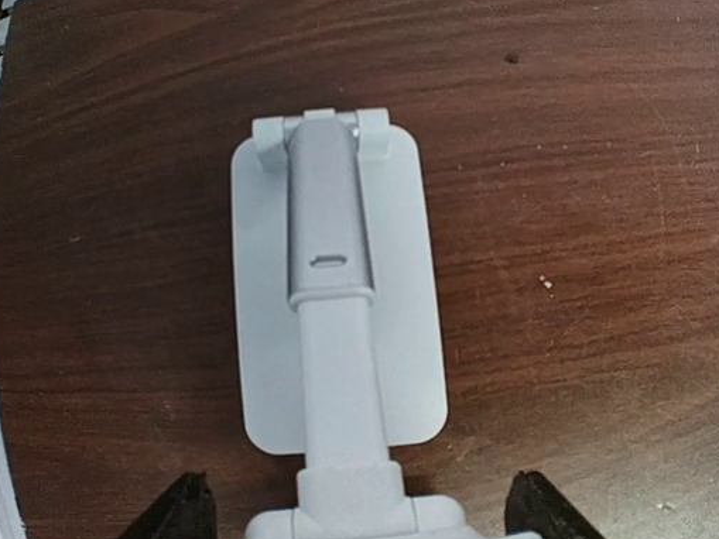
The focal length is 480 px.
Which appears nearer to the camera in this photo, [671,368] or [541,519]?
[541,519]

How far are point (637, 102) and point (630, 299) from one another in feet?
0.28

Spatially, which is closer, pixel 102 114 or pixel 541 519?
pixel 541 519

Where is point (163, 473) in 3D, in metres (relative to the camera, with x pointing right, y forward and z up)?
(-0.075, 0.160, -0.079)

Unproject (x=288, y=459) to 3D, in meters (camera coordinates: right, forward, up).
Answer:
(-0.025, 0.161, -0.069)

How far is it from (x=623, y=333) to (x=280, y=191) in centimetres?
13.9

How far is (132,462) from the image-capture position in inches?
6.34

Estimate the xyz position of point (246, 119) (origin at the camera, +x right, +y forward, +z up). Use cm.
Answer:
(-4.4, 17.5, 5.8)

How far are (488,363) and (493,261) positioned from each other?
3.7 cm

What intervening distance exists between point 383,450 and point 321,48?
0.15 m

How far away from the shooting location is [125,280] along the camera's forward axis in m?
0.17

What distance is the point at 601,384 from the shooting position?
0.533ft

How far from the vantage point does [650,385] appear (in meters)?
0.16

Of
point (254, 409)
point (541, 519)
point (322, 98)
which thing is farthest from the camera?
point (322, 98)

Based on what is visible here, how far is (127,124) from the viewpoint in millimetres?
175

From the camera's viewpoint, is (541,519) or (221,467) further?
(221,467)

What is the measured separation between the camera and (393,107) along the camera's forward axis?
175 millimetres

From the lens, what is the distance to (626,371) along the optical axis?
16.3 cm

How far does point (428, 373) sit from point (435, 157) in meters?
0.08

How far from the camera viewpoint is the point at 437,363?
15.4 centimetres

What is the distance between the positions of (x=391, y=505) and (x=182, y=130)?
0.15 meters

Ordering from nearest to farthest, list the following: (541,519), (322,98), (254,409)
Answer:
(541,519) → (254,409) → (322,98)

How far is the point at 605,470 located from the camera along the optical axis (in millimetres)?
159
